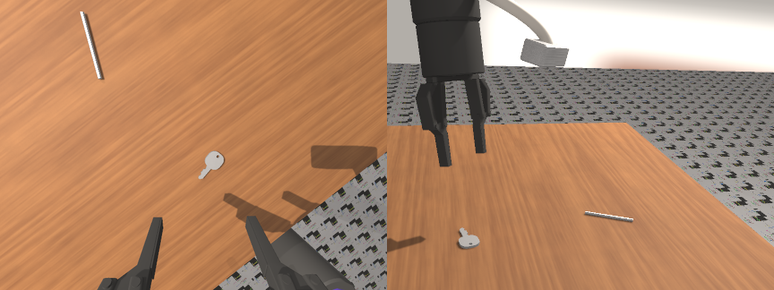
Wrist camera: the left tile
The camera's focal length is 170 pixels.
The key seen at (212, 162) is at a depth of 0.22m.
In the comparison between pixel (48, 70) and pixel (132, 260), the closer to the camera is pixel (48, 70).
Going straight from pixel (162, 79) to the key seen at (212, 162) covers 0.12m.
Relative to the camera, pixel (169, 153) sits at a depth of 0.21m.
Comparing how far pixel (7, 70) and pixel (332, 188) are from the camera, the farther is pixel (332, 188).
